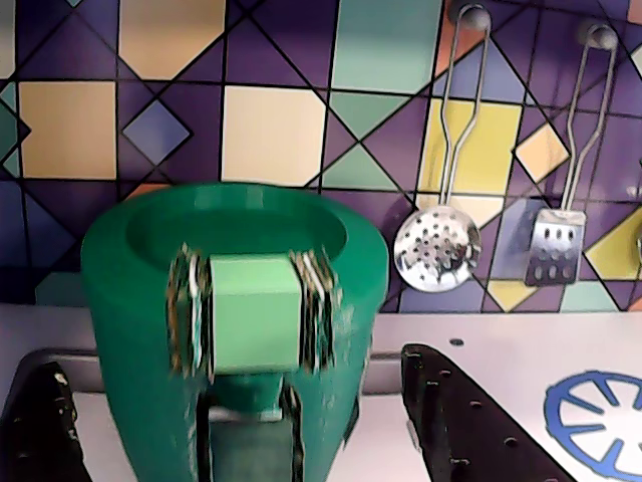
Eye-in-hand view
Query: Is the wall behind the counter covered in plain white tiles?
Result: No, the wall has a multicoloured geometric pattern.
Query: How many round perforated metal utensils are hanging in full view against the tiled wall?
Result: There is one round perforated metal utensil in full view.
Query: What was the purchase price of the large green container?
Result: The photo cannot show that.
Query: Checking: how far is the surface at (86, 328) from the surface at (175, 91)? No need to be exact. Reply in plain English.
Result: The straight-line distance between the surface at (86, 328) and the surface at (175, 91) is 13 cm.
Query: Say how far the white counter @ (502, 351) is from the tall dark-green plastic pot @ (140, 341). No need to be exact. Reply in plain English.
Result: The tall dark-green plastic pot @ (140, 341) lies at a distance from the white counter @ (502, 351) of about 26 cm.
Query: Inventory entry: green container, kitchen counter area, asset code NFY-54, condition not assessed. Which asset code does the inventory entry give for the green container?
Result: Asset code NFY-54.
